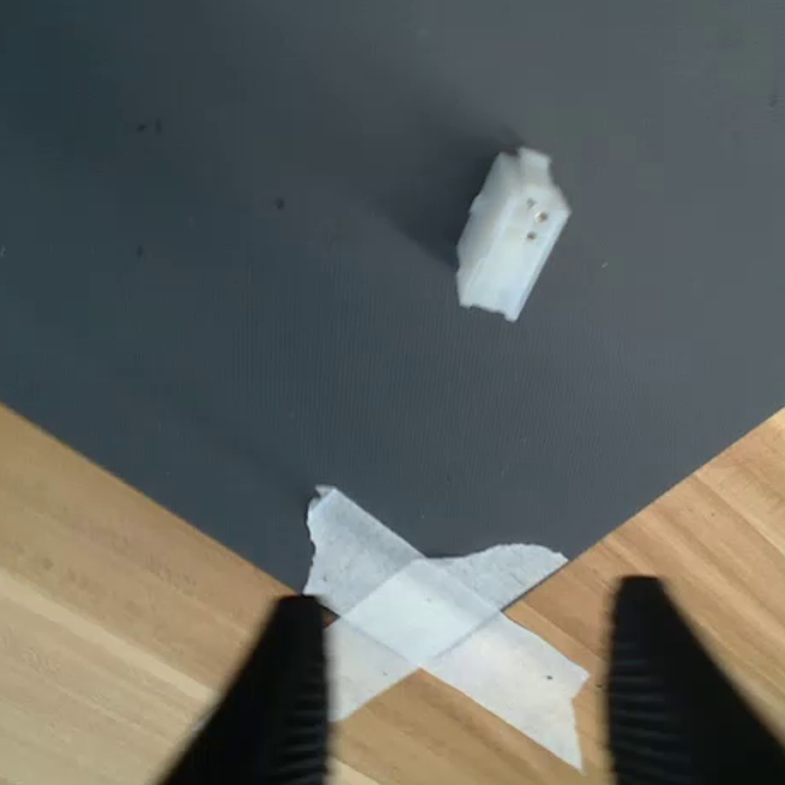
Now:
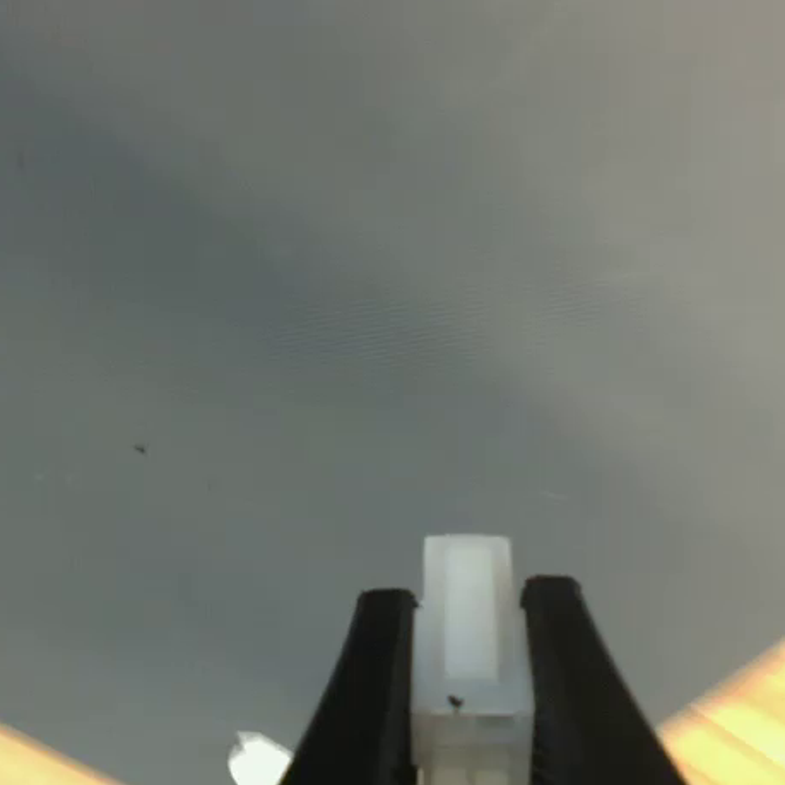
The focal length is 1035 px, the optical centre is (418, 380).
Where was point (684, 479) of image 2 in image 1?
[704, 255]
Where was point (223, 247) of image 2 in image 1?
[380, 24]
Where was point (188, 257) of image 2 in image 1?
[351, 31]
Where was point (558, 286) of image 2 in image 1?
[634, 78]
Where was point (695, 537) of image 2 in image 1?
[704, 307]
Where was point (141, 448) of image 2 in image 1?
[279, 203]
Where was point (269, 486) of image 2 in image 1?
[378, 244]
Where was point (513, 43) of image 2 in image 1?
out of view
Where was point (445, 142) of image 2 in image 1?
out of view
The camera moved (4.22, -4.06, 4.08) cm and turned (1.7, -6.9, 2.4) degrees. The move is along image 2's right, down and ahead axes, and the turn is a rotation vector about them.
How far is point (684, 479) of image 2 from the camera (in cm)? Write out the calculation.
Same point in image 1: (704, 255)
Lens distortion: small
Without the rotation = (704, 255) rotated by (-1.7, 6.9, -2.4) degrees = (837, 267)
Parallax in y = 267 - 479 = -212 px
Pixels from centre = 267 - 380 = -113 px
Depth = (focal length * move down - pixels from centre * move ahead) / parallax = (1035 * (-4.06) - (-113) * 4.08) / (-212) = (-4202.1 - (-461.04)) / (-212) = -3741.06 / (-212) = 17.6 cm
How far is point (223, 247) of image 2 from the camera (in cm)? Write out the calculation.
Same point in image 1: (380, 24)
Lens distortion: small
Without the rotation = (380, 24) rotated by (-1.7, 6.9, -2.4) degrees = (490, 57)
Parallax in x = 490 - 223 = 267 px
Pixels from centre = 490 - 418 = 72 px
Depth = (focal length * move right - pixels from centre * move ahead) / parallax = (1035 * 4.22 - 72 * 4.08) / 267 = (4367.7 - 293.76) / 267 = 4073.94 / 267 = 15.3 cm
